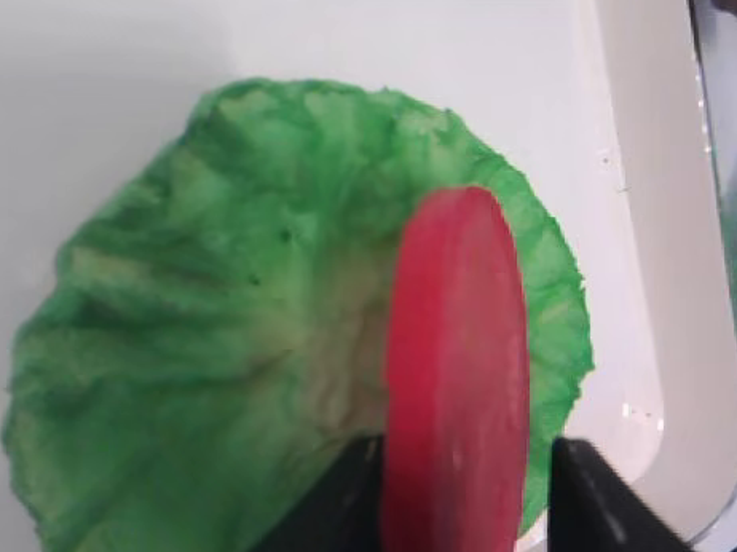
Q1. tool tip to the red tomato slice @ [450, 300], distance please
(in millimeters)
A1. It measures 33 millimeters.

